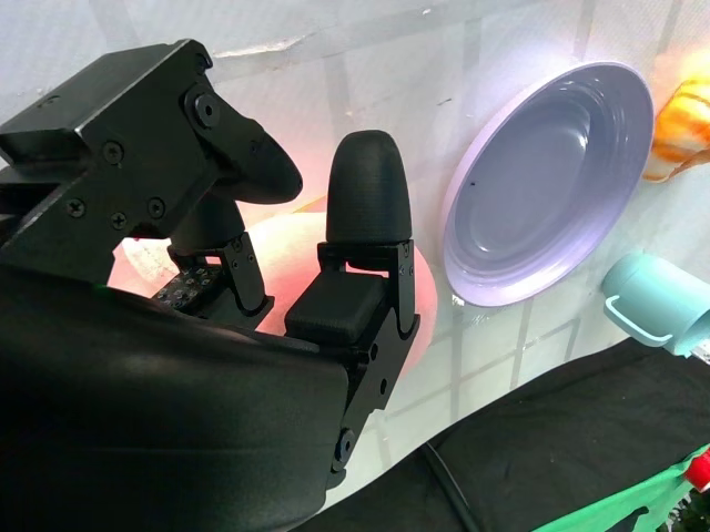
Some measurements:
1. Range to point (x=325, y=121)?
approx. 23.7 cm
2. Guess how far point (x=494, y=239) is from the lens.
approx. 35.8 cm
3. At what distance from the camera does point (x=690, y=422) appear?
approx. 90.6 cm
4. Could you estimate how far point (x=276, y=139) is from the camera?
approx. 22.9 cm
